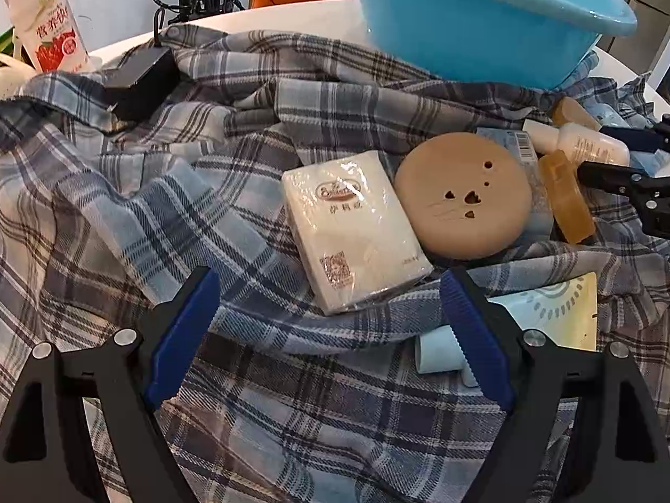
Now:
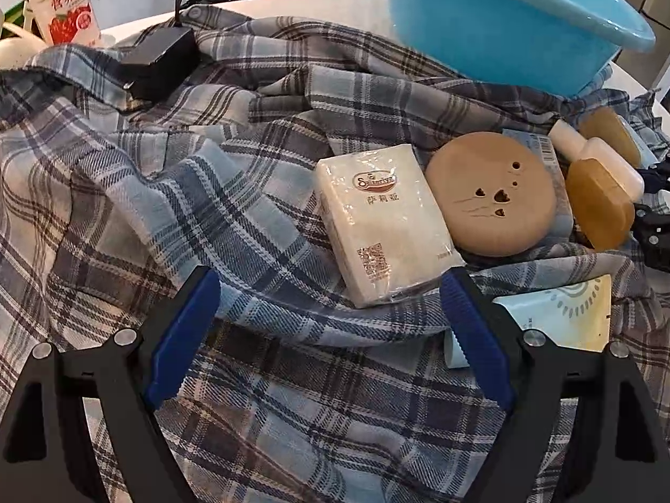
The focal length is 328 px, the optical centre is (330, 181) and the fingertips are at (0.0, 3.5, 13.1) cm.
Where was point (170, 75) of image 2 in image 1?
[151, 95]
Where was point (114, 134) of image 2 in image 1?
[96, 157]
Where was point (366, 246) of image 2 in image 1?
[329, 255]
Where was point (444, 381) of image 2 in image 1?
[416, 387]
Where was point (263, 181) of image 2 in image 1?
[236, 195]
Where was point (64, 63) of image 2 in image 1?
[49, 91]
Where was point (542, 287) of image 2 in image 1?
[518, 289]
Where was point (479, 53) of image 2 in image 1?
[454, 53]
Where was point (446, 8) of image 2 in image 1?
[419, 11]
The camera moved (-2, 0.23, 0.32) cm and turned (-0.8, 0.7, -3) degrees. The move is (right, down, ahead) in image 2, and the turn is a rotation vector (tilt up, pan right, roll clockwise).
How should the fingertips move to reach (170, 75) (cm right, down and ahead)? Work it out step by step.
In image 1: (151, 95)
Lens distortion: too large to triangulate
Depth ≈ 23.4 cm
Right of the camera ≈ -13.0 cm
Down from the camera ≈ -8.6 cm
From the fingertips = (right, down, depth) - fingertips = (-13.0, -8.6, 23.4) - (0.0, 3.5, 13.1) = (-13.0, -12.1, 10.3) cm
Between the fingers? no
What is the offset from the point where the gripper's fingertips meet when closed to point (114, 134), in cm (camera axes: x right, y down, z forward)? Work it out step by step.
In image 1: (96, 157)
Lens distortion: too large to triangulate
Depth ≈ 15.8 cm
Right of the camera ≈ -12.4 cm
Down from the camera ≈ -2.7 cm
From the fingertips = (right, down, depth) - fingertips = (-12.4, -2.7, 15.8) - (0.0, 3.5, 13.1) = (-12.4, -6.2, 2.7) cm
Between the fingers? no
